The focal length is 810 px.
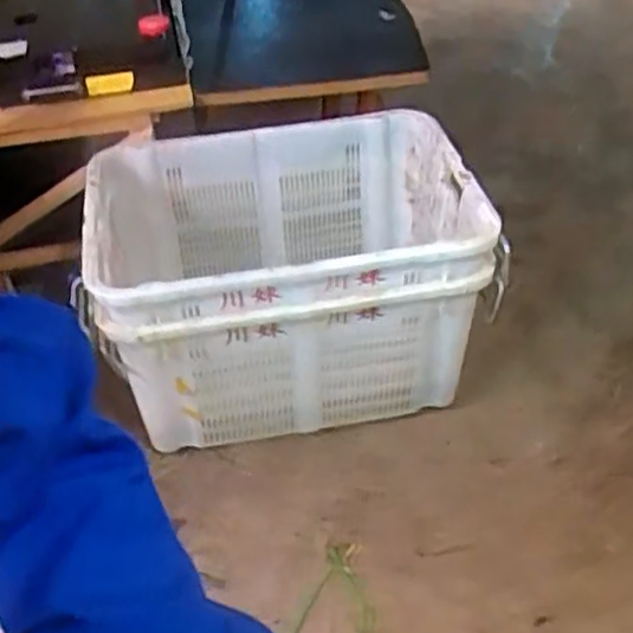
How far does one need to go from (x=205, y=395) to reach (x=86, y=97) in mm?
610

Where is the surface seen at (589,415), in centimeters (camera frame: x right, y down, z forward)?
(53.3, 19.3, 161.4)

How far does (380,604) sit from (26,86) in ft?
3.716

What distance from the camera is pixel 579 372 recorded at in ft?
5.515

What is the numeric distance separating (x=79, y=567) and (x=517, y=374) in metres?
1.478

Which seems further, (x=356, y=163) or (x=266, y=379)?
(x=356, y=163)

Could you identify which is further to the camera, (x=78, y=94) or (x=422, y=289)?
(x=78, y=94)

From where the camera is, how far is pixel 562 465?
1557 mm

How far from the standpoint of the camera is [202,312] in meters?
1.309

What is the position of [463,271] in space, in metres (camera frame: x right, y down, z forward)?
(0.243, -0.075, 1.352)

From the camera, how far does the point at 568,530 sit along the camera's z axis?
145.2 cm

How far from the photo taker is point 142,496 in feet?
1.125

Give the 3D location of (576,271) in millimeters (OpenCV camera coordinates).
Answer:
(571, -100, 1797)

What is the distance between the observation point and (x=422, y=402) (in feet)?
5.256

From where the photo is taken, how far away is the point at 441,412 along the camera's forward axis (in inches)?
64.03

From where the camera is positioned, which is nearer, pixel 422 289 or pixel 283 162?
pixel 422 289

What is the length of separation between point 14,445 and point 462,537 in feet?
4.124

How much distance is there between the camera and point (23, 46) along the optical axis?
59.63 inches

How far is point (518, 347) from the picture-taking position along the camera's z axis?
1719 millimetres

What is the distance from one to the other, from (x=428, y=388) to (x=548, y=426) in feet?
0.829

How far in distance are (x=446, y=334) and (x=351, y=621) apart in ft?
1.678
